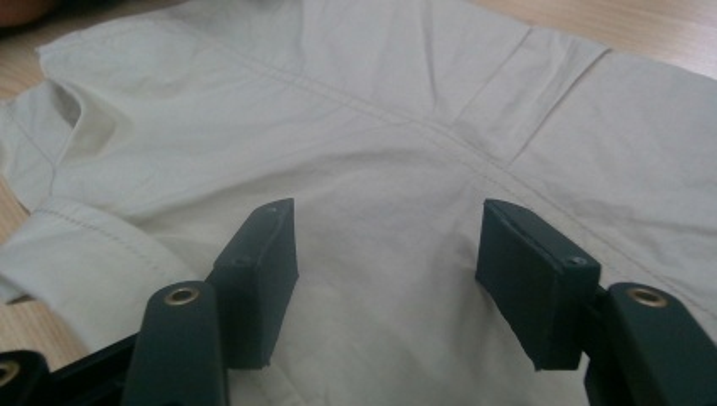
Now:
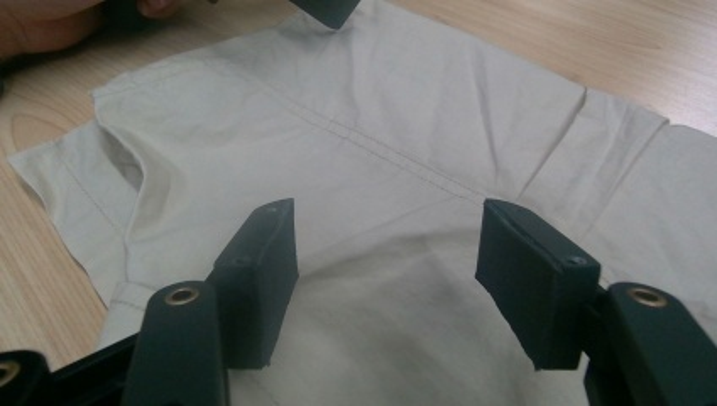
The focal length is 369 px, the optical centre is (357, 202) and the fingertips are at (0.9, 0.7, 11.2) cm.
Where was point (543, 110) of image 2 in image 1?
[486, 45]
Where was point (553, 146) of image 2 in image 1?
[493, 74]
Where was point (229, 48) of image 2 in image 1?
[183, 10]
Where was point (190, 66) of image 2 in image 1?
[139, 25]
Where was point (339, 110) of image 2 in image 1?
[287, 60]
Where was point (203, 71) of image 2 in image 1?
[153, 29]
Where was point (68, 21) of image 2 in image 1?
out of view
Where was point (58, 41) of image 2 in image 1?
[16, 14]
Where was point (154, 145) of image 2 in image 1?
[102, 97]
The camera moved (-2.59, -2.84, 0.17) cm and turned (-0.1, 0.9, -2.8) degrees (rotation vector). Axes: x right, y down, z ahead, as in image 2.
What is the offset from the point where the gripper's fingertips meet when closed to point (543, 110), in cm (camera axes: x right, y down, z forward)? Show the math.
Match in image 1: (486, 45)
Lens distortion: small
Without the rotation = (486, 45) rotated by (0.1, -0.9, 2.8) degrees = (487, 51)
Disparity in y = 51 - 110 = -59 px
Pixels from centre = 51 - 202 = -151 px
Depth = (focal length × move down - pixels from centre × move ahead) / disparity = (369 × (-2.84) - (-151) × 0.17) / (-59) = (-1047.96 - (-25.67)) / (-59) = -1022.29 / (-59) = 17.3 cm
Right of the camera = (x - centre x) × depth / focal length = (543 - 357) × 17.3 / 369 = 8.7 cm
Down from the camera = (y - centre y) × depth / focal length = (110 - 202) × 17.3 / 369 = -4.3 cm
From the fingertips = (right, down, depth) - fingertips = (8.7, -4.3, 17.3) - (0.9, 0.7, 11.2) = (7.8, -5.0, 6.1) cm
Between the fingers? no
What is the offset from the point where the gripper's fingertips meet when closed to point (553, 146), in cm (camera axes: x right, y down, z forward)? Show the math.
Match in image 1: (493, 74)
Lens distortion: small
Without the rotation = (493, 74) rotated by (0.1, -0.9, 2.8) degrees = (493, 81)
Disparity in y = 81 - 146 = -65 px
Pixels from centre = 81 - 202 = -121 px
Depth = (focal length × move down - pixels from centre × move ahead) / disparity = (369 × (-2.84) - (-121) × 0.17) / (-65) = (-1047.96 - (-20.57)) / (-65) = -1027.39 / (-65) = 15.8 cm
Right of the camera = (x - centre x) × depth / focal length = (553 - 357) × 15.8 / 369 = 8.4 cm
Down from the camera = (y - centre y) × depth / focal length = (146 - 202) × 15.8 / 369 = -2.4 cm
From the fingertips = (right, down, depth) - fingertips = (8.4, -2.4, 15.8) - (0.9, 0.7, 11.2) = (7.5, -3.1, 4.6) cm
Between the fingers? no
